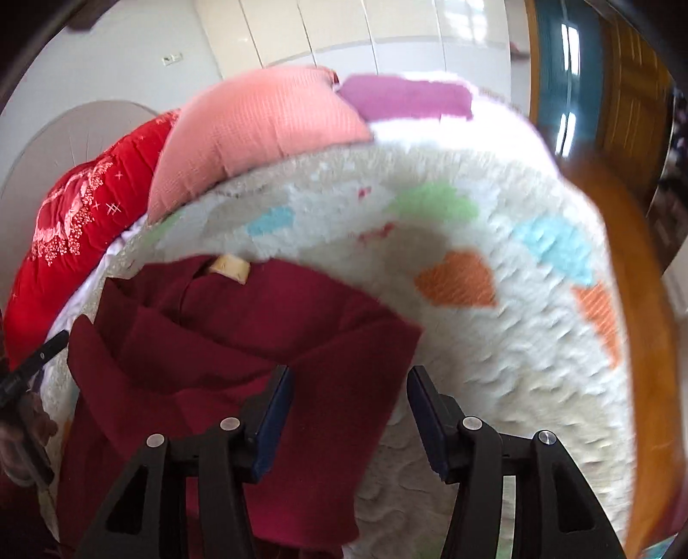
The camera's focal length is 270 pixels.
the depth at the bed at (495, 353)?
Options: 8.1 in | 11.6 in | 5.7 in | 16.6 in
5.7 in
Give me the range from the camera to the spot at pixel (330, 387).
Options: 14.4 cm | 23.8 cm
14.4 cm
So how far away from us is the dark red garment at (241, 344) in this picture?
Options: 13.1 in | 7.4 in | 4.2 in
7.4 in
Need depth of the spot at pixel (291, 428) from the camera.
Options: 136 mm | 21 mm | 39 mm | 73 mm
136 mm
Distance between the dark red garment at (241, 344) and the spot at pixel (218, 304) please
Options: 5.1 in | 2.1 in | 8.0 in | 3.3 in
2.1 in
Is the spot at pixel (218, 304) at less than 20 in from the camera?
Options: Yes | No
Yes
